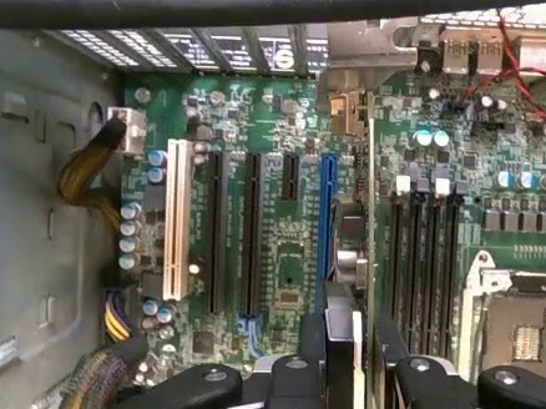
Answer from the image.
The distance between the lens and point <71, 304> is 25.1 centimeters.
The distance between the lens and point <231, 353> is 27.9 centimeters.
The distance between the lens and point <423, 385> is 9.9 centimeters.
